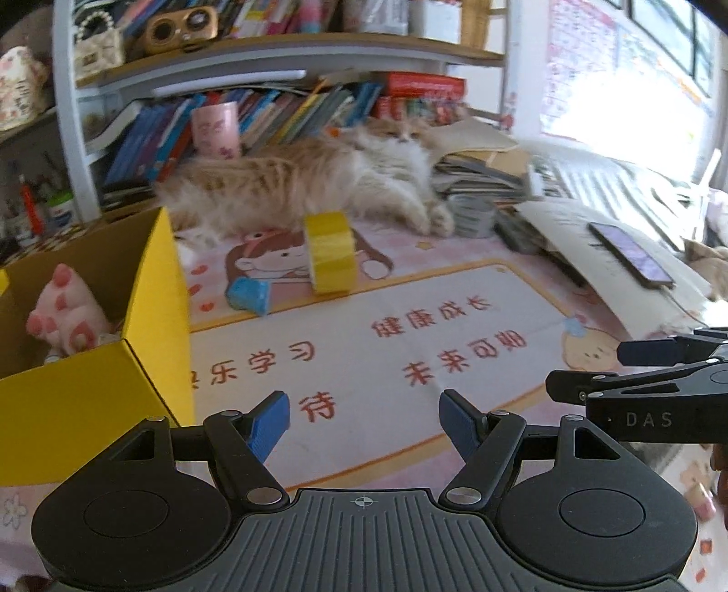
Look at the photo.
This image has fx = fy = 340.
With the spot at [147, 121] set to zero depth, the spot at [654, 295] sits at -19 cm.
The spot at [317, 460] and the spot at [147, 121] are 69 cm apart.
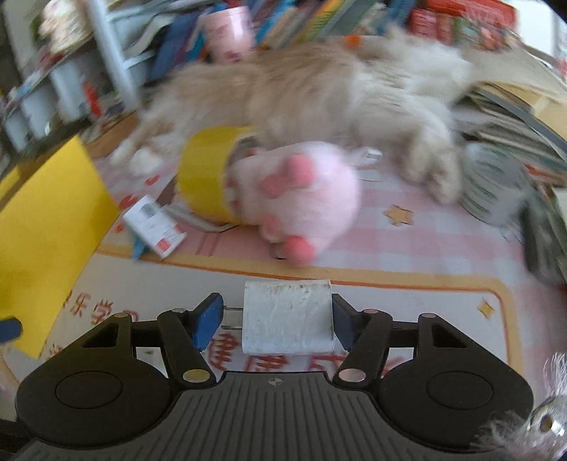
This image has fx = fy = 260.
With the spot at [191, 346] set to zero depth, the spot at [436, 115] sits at 15 cm.
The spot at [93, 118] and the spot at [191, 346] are 88 cm apart.
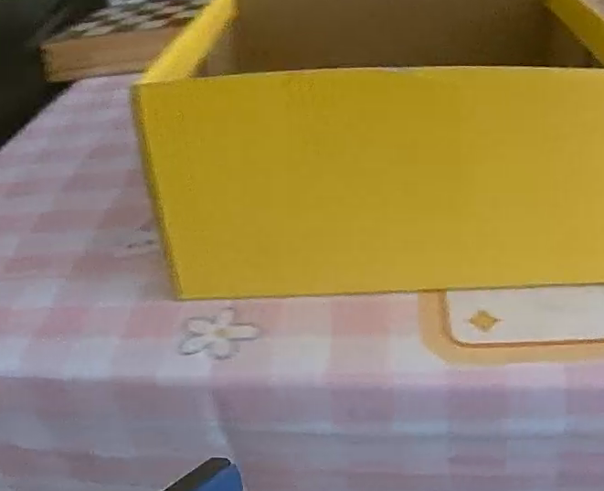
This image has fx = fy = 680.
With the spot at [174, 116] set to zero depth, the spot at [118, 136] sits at 25 cm.
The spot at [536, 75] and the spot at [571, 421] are 15 cm apart.
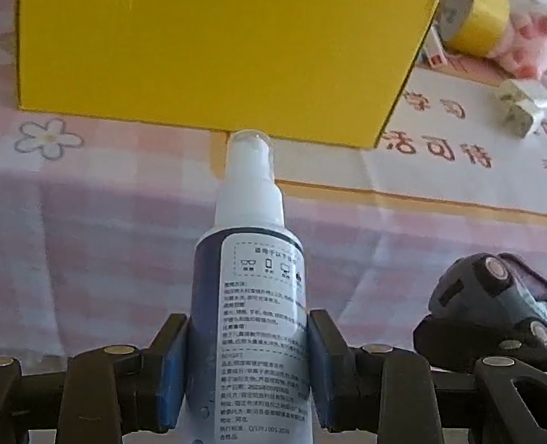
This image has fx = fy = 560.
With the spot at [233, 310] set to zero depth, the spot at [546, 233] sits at 23 cm.
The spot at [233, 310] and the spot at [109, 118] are 23 cm apart.
